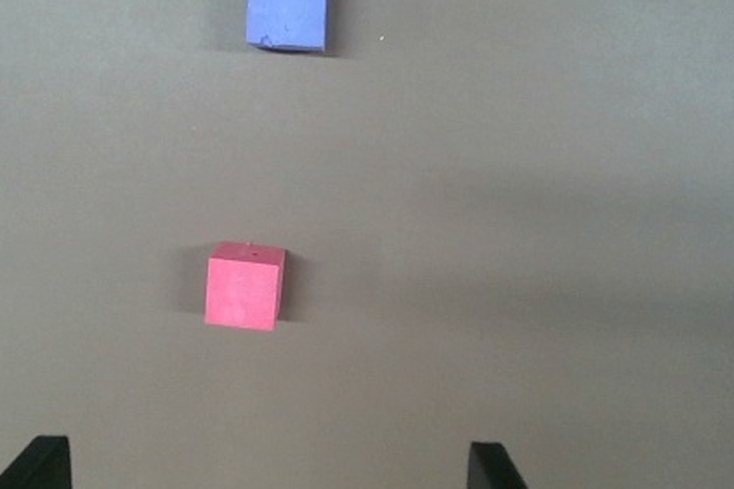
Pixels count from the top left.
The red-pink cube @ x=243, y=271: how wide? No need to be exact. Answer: Something like 6 centimeters.
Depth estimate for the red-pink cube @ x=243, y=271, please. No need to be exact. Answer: Roughly 57 centimeters.
